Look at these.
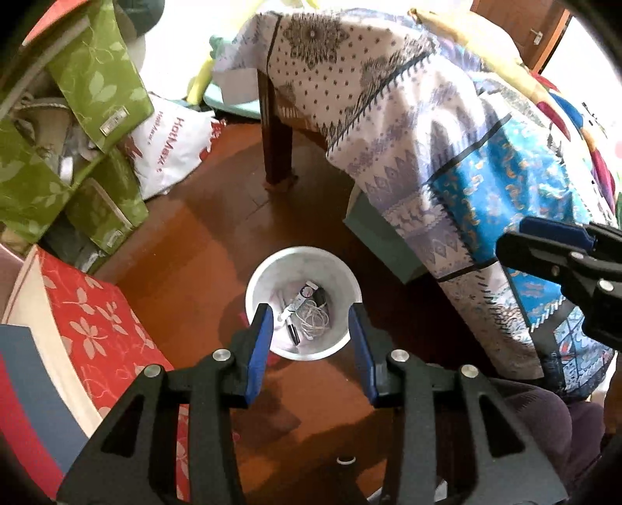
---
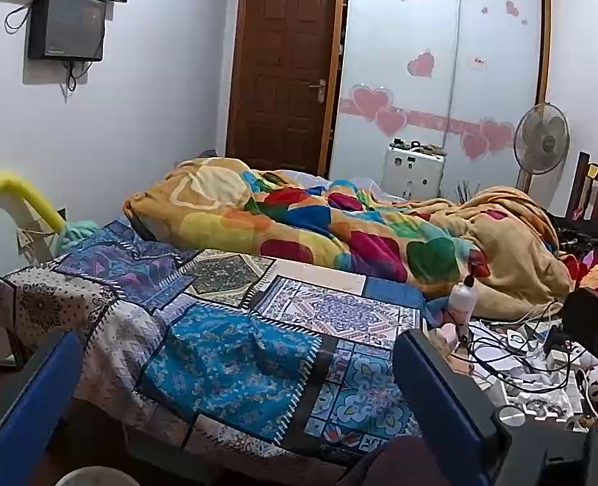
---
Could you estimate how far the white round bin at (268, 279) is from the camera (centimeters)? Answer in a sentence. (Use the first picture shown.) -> The distance from the camera to the white round bin at (268, 279) comes out to 42.0 cm.
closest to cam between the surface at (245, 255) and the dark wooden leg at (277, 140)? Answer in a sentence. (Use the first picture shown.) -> Of the surface at (245, 255) and the dark wooden leg at (277, 140), the lower depth value goes to the dark wooden leg at (277, 140).
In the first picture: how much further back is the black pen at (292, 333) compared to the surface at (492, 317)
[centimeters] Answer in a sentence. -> The black pen at (292, 333) is more remote from the camera than the surface at (492, 317) by 27.2 cm.
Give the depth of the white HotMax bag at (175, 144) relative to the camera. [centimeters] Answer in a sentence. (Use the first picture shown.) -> The z-distance from the camera to the white HotMax bag at (175, 144) is 55.6 cm.
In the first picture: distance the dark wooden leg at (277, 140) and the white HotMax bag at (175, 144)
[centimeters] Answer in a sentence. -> distance from the dark wooden leg at (277, 140) to the white HotMax bag at (175, 144) is roughly 32.2 cm
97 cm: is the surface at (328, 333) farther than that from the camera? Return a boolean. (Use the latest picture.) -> False
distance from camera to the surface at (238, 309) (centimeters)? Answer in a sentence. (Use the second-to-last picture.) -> Looking through the camera, the surface at (238, 309) is about 53.7 cm away.
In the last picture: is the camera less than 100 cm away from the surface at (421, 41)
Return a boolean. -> False
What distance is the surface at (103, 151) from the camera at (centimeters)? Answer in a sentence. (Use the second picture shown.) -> From where the picture was taken, the surface at (103, 151) is about 175.2 cm away.
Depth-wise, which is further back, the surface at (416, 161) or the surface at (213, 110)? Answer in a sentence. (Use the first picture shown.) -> Comparing how far the surface at (416, 161) and the surface at (213, 110) are from the camera, the farther is the surface at (213, 110).
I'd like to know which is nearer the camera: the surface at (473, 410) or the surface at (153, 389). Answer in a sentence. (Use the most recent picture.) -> Weighing the surface at (473, 410) against the surface at (153, 389) for camera distance, the nearer is the surface at (473, 410).
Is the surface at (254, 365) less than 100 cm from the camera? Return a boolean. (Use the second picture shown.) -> True
